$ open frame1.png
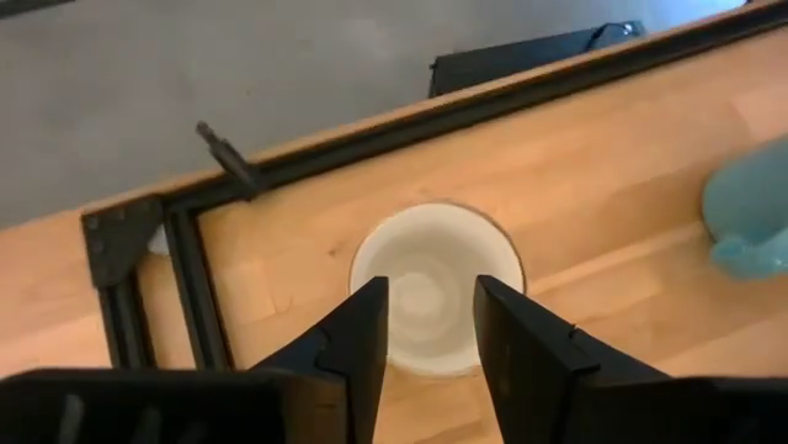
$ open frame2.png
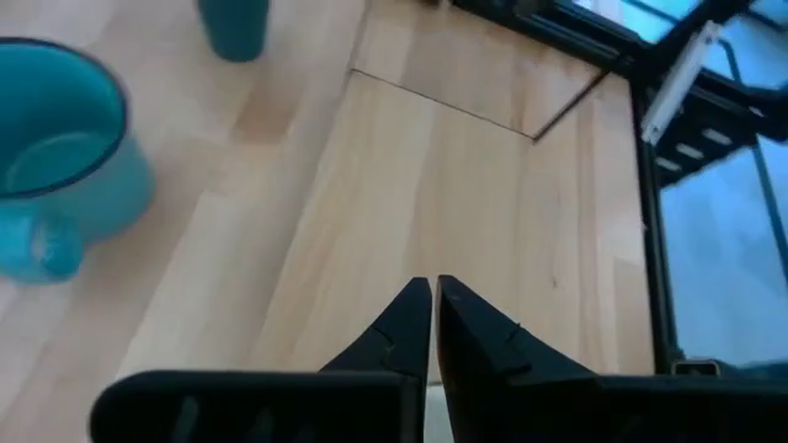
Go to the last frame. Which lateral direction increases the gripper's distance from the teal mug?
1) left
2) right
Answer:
2) right
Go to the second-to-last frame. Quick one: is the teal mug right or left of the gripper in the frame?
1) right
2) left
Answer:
1) right
